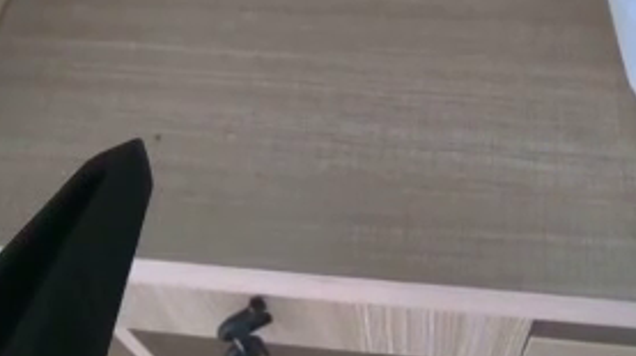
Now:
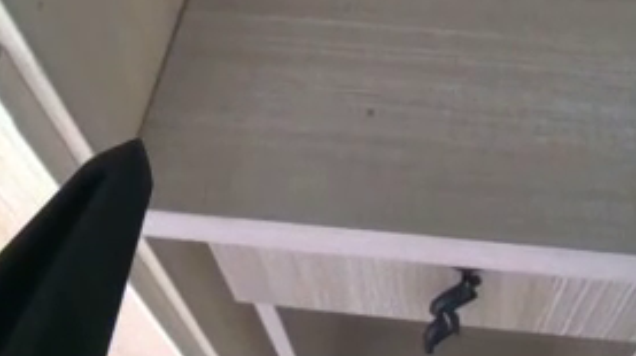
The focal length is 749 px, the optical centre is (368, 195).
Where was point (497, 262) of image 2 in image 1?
[273, 289]
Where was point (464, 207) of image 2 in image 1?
[234, 234]
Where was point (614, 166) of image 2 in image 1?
[391, 190]
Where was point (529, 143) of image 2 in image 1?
[309, 167]
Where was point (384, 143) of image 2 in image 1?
[165, 169]
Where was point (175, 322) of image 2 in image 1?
hidden
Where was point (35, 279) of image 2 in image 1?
on the gripper
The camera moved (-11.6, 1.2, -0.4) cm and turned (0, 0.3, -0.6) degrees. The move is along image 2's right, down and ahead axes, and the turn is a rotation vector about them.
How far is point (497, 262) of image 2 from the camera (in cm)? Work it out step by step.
Same point in image 1: (273, 289)
Lens distortion: small
With the camera's turn undone = (273, 289) rotated by (0, -0.3, 0.6) degrees = (268, 288)
Parallax in x = 268 - 497 = -229 px
Pixels from centre = 268 - 368 = -100 px
Depth = (focal length * move right - pixels from centre * move ahead) / parallax = (749 * (-11.6) - (-100) * (-0.4)) / (-229) = (-8688.4 - 40) / (-229) = -8728.4 / (-229) = 38.1 cm
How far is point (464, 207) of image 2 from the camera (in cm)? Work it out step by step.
Same point in image 1: (234, 234)
Lens distortion: small
With the camera's turn undone = (234, 234) rotated by (0, -0.3, 0.6) degrees = (230, 233)
Parallax in x = 230 - 464 = -234 px
Pixels from centre = 230 - 368 = -138 px
Depth = (focal length * move right - pixels from centre * move ahead) / parallax = (749 * (-11.6) - (-138) * (-0.4)) / (-234) = (-8688.4 - 55.2) / (-234) = -8743.6 / (-234) = 37.4 cm
